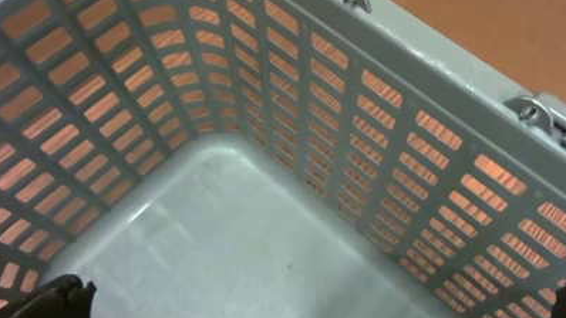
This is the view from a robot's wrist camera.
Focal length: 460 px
the basket seen at (312, 149) sideways correction (metres; positive means right): -0.02
distance from camera to the basket seen at (312, 149) (metres): 0.38
